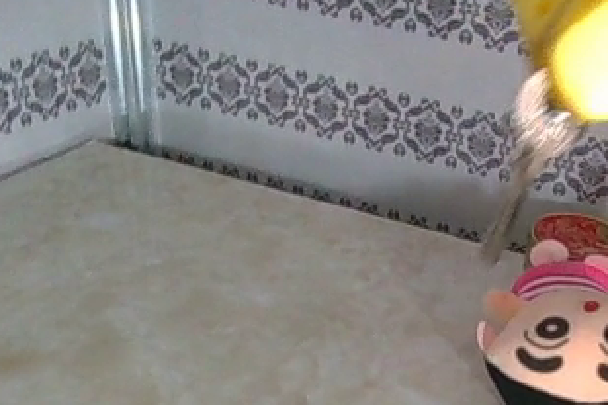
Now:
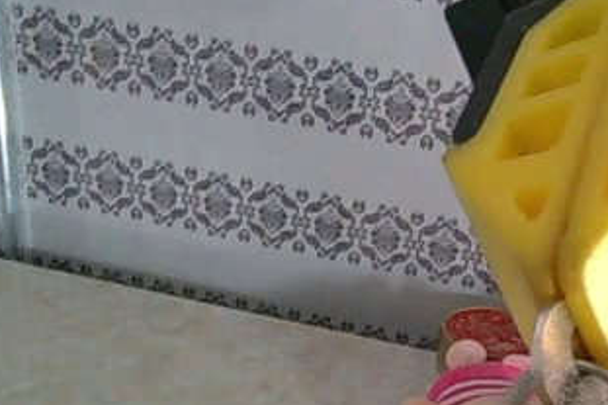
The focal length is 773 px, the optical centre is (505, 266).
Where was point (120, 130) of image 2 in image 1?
[237, 33]
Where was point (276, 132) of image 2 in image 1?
[380, 37]
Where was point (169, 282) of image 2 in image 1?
[280, 180]
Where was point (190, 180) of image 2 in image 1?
[301, 83]
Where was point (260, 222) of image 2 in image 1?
[364, 124]
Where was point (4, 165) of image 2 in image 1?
[138, 66]
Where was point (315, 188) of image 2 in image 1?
[416, 93]
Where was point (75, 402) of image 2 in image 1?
[195, 277]
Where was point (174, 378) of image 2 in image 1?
[282, 263]
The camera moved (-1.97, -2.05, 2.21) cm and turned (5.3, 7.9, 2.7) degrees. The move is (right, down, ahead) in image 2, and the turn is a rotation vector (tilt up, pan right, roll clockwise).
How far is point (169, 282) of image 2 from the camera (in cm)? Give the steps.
Match in image 1: (280, 180)
Lens distortion: small
Without the rotation = (280, 180) rotated by (-5.3, -7.9, -2.7) degrees = (158, 263)
Shift in y = 263 - 282 = -19 px
Pixels from centre = 263 - 266 = -3 px
Depth = (focal length * move down - pixels from centre * move ahead) / shift = (773 * (-2.05) - (-3) * 2.21) / (-19) = (-1584.65 - (-6.63)) / (-19) = -1578.02 / (-19) = 83.1 cm
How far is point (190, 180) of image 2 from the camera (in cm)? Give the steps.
Match in image 1: (301, 83)
Lens distortion: small
Without the rotation = (301, 83) rotated by (-5.3, -7.9, -2.7) degrees = (179, 163)
Shift in y = 163 - 180 = -17 px
Pixels from centre = 163 - 266 = -103 px
Depth = (focal length * move down - pixels from centre * move ahead) / shift = (773 * (-2.05) - (-103) * 2.21) / (-17) = (-1584.65 - (-227.63)) / (-17) = -1357.02 / (-17) = 79.8 cm
